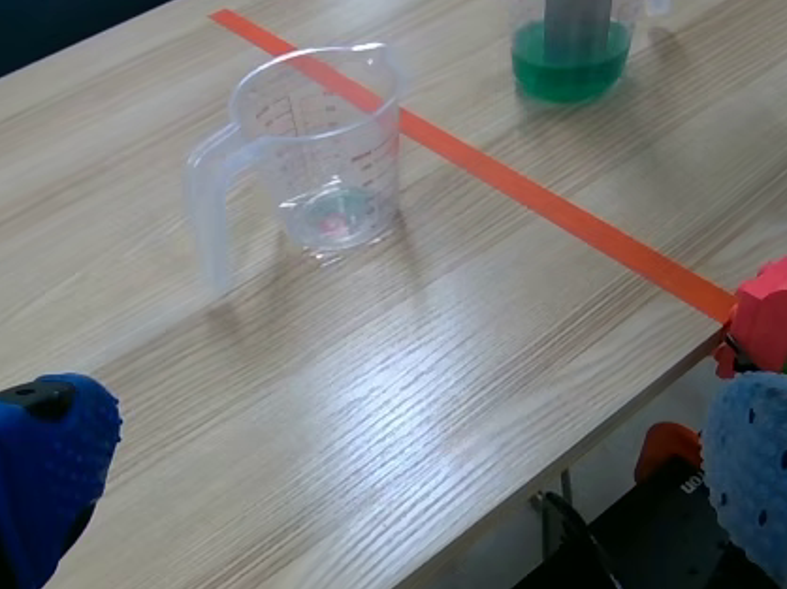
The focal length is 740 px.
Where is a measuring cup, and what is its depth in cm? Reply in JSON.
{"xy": [319, 151], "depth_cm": 37.2}
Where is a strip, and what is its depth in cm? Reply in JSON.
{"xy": [667, 273], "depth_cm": 38.5}
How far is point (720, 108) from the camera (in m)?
0.469
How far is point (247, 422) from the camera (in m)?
0.363
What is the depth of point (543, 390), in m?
0.350
